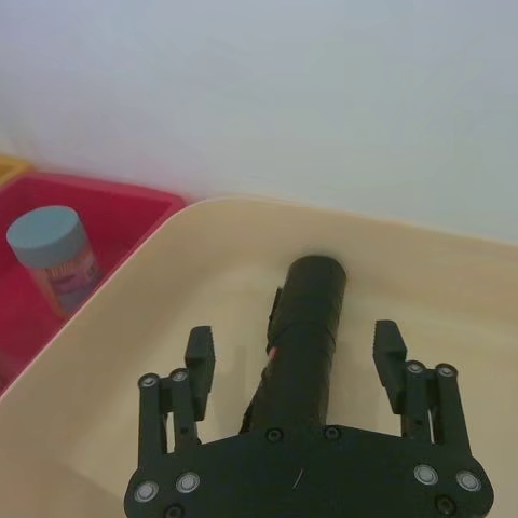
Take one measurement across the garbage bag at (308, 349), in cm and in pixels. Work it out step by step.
Actual span ~ 4.2 cm
Edges: (268, 340), (332, 355)
Span in pixels = sqrt((332 - 268)**2 + (355 - 340)**2) = 66 px
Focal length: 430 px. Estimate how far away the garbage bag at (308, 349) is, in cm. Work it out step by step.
Depth = focal length * actual span / span in pixels = 430 * 4.2 / 66 = 27.4 cm
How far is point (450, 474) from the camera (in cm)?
10.4
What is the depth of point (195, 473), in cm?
10.6
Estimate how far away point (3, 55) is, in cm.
35.3
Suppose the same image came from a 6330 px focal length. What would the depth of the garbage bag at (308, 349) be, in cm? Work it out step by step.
Depth = focal length * actual span / span in pixels = 6330 * 4.2 / 66 = 402.8 cm
